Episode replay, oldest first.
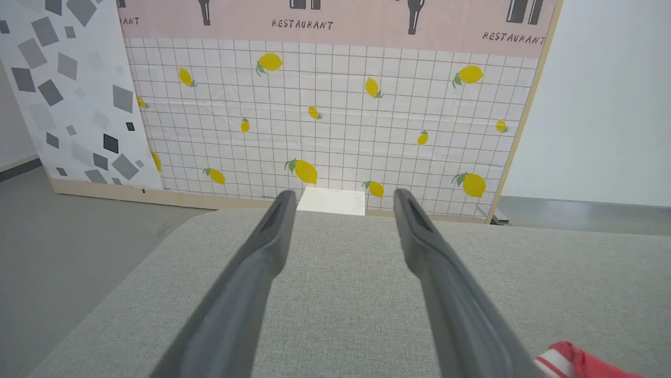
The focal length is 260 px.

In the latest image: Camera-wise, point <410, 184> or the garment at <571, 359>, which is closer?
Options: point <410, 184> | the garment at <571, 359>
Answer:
the garment at <571, 359>
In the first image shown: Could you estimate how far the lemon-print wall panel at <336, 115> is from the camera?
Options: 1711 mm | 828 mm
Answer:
828 mm
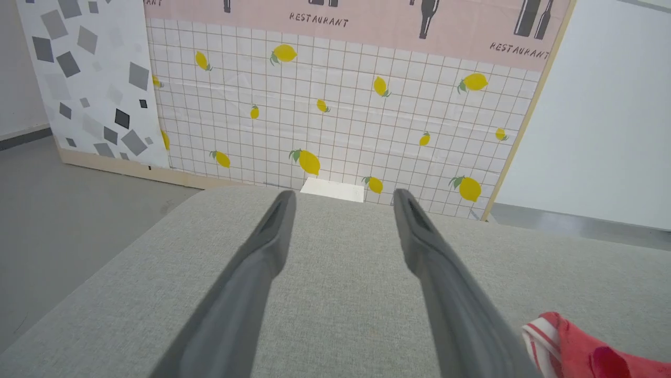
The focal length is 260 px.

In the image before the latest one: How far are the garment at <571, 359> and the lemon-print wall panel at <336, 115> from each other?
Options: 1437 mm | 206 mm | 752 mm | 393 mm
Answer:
752 mm
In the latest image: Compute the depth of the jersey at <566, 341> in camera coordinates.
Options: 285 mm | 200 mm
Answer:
200 mm
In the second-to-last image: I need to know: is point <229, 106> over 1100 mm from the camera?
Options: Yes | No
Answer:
No
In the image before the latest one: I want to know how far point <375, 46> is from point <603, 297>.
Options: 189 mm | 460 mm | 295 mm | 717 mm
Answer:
717 mm
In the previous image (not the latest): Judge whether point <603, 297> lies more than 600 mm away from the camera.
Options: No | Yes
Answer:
No
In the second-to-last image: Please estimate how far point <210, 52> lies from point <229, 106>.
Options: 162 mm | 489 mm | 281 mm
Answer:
162 mm
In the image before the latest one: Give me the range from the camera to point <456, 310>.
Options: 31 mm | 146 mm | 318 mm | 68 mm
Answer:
68 mm
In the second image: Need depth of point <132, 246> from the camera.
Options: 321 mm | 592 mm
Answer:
321 mm
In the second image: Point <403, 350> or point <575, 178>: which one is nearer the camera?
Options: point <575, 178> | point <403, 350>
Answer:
point <403, 350>
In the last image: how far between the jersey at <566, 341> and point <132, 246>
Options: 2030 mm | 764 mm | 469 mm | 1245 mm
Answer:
469 mm
